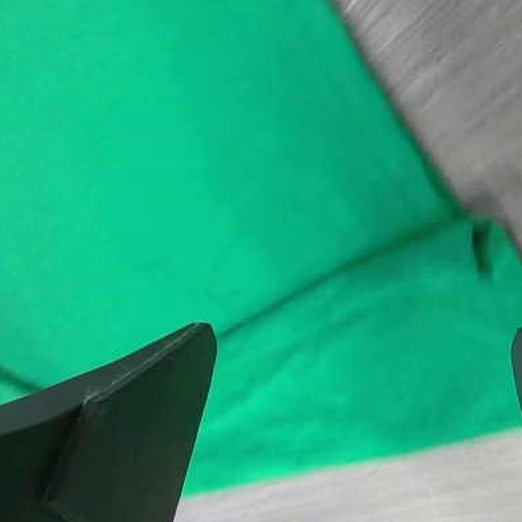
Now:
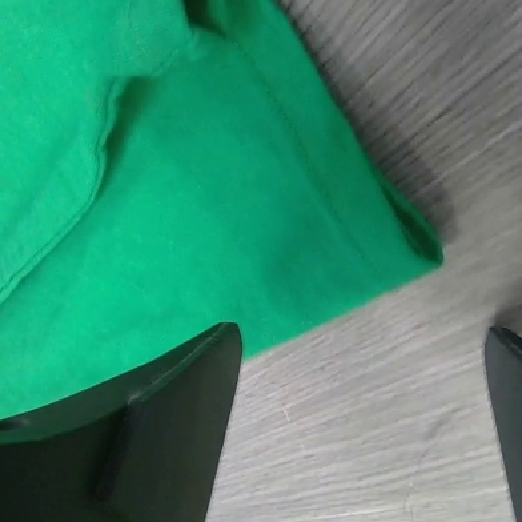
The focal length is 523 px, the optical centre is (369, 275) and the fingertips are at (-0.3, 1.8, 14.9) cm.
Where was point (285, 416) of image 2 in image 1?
[429, 490]
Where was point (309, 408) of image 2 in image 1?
[453, 487]
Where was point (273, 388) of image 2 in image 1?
[424, 469]
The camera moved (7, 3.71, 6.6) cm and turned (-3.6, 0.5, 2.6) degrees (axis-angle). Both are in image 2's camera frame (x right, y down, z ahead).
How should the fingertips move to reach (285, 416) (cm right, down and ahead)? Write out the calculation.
In image 1: (429, 490)
Lens distortion: small
Without the rotation = (429, 490) rotated by (3.6, -0.5, -2.6) degrees = (432, 450)
Shift in x = 432 - 285 = 147 px
Pixels from centre = 432 - 369 = 63 px
Depth = (focal length * move right - pixels from centre * move ahead) / shift = (523 * 7 - 63 * 6.6) / 147 = (3661 - 415.8) / 147 = 3245.2 / 147 = 22.1 cm
Right of the camera = (x - centre x) * depth / focal length = (285 - 369) * 22.1 / 523 = -3.5 cm
Down from the camera = (y - centre y) * depth / focal length = (416 - 275) * 22.1 / 523 = 6.0 cm
Offset = (right, down, depth) - fingertips = (-3.5, 6.0, 22.1) - (-0.3, 1.8, 14.9) = (-3.2, 4.2, 7.2) cm
Would closing now pinch that exact spot? no
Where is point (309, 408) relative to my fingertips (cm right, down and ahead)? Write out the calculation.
In image 1: (453, 487)
Lens distortion: small
Without the rotation = (453, 487) rotated by (3.6, -0.5, -2.6) degrees = (455, 446)
Shift in x = 455 - 309 = 146 px
Pixels from centre = 455 - 369 = 86 px
Depth = (focal length * move right - pixels from centre * move ahead) / shift = (523 * 7 - 86 * 6.6) / 146 = (3661 - 567.6) / 146 = 3093.4 / 146 = 21.2 cm
Right of the camera = (x - centre x) * depth / focal length = (309 - 369) * 21.2 / 523 = -2.4 cm
Down from the camera = (y - centre y) * depth / focal length = (408 - 275) * 21.2 / 523 = 5.4 cm
Offset = (right, down, depth) - fingertips = (-2.4, 5.4, 21.2) - (-0.3, 1.8, 14.9) = (-2.1, 3.6, 6.3) cm
Would closing now pinch that exact spot? no
